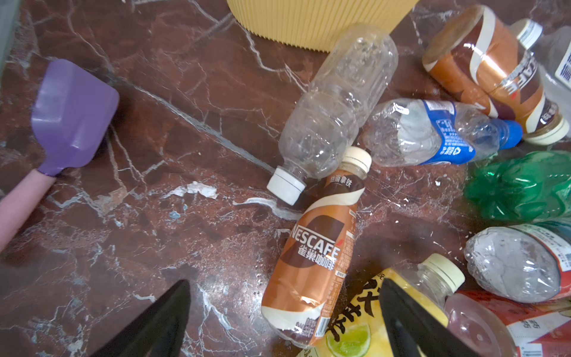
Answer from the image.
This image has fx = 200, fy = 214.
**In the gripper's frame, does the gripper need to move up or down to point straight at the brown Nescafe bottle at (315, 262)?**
Down.

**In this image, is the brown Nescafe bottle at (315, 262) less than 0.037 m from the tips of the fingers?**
No.

